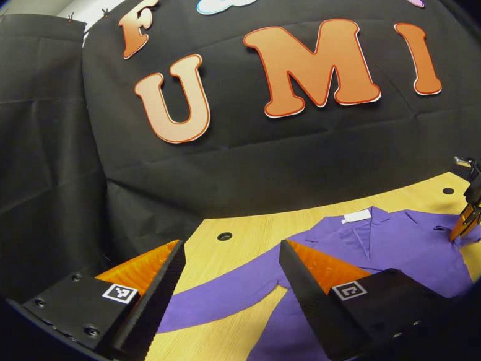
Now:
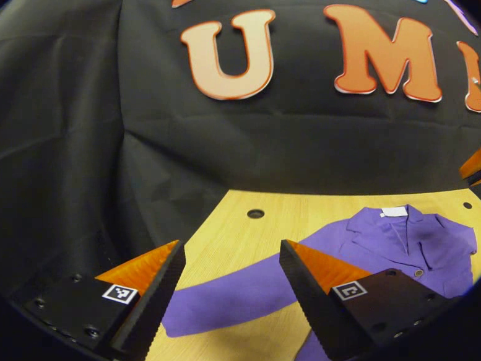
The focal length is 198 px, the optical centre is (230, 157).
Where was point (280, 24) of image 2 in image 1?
[209, 64]
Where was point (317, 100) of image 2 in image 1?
[255, 129]
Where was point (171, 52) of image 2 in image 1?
[130, 104]
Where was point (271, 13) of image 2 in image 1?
[198, 57]
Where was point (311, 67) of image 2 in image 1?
[241, 101]
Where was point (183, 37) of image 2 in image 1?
[136, 90]
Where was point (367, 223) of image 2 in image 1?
[326, 232]
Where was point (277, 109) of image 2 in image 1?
[221, 144]
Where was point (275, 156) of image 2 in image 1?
[232, 185]
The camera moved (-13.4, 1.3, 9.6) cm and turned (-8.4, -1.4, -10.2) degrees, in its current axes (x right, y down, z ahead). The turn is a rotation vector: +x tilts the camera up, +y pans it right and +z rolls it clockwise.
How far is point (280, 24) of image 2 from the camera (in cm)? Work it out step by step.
Same point in image 1: (209, 64)
Lens distortion: too large to triangulate
Estimated depth ≈ 42.9 cm
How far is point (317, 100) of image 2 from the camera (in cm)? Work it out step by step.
Same point in image 1: (255, 129)
Lens distortion: too large to triangulate
Estimated depth ≈ 50.4 cm
